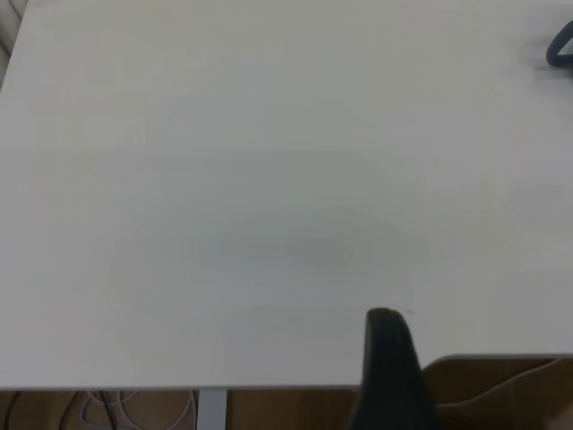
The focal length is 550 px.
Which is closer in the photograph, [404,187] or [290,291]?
[290,291]

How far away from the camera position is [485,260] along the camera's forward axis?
0.483m

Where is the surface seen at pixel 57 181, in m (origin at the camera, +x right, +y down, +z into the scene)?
(-0.227, -0.039, 0.534)

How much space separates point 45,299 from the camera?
48.1cm

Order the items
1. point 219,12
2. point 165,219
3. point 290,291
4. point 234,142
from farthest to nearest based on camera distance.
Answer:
point 219,12
point 234,142
point 165,219
point 290,291

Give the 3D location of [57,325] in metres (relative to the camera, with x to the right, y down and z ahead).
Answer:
(-0.200, 0.089, 0.471)

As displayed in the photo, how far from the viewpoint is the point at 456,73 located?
575mm

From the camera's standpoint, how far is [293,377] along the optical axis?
44.6 cm

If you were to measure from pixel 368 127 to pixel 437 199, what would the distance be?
10.1 centimetres

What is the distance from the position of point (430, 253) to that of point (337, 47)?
0.252 meters

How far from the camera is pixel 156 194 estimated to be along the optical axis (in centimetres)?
52.3

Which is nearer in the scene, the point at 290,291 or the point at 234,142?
the point at 290,291

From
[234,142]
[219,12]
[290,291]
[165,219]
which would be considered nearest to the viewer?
[290,291]

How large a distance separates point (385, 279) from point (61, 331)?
0.918 feet

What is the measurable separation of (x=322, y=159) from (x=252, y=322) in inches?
6.85

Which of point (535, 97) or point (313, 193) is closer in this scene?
point (313, 193)

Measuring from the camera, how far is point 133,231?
0.507 metres

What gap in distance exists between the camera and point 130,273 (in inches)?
19.25

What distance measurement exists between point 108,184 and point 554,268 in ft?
1.357

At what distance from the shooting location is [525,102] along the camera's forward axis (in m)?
0.555

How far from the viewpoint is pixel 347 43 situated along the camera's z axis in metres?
0.598

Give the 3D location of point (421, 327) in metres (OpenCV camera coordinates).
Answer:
(0.107, 0.088, 0.460)

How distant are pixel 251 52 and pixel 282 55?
0.035 metres
